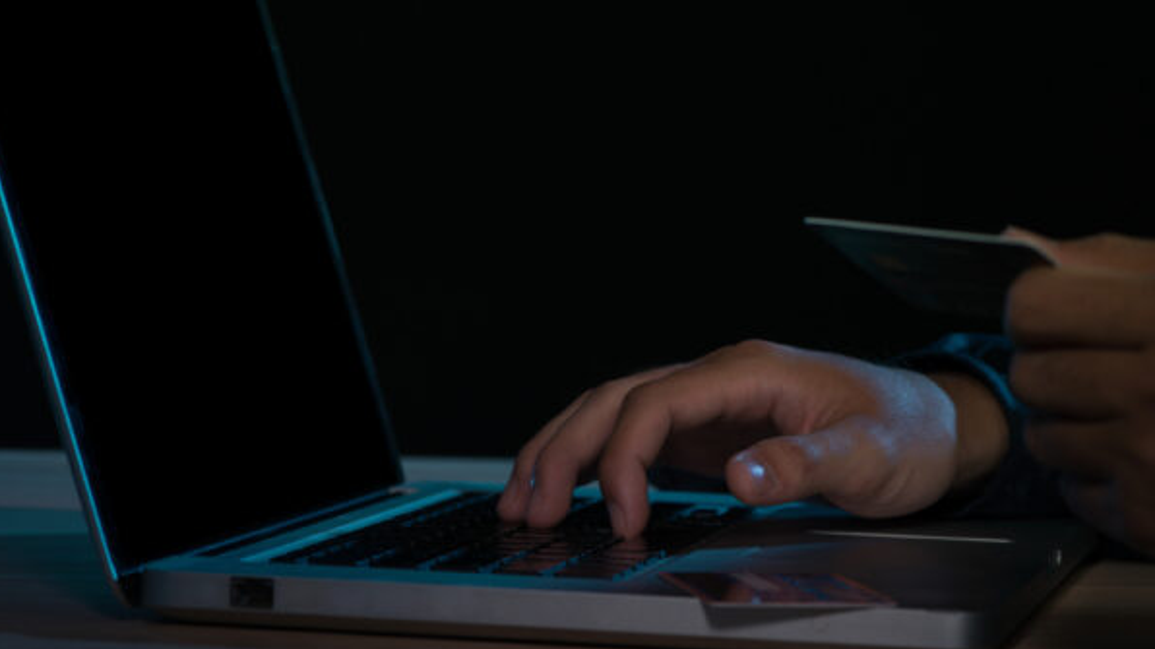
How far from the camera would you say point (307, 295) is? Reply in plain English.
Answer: 0.807 m.
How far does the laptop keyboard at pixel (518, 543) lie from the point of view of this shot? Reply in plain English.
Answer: Approximately 0.662 m.
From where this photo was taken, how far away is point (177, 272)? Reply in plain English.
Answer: It's about 0.706 m away.
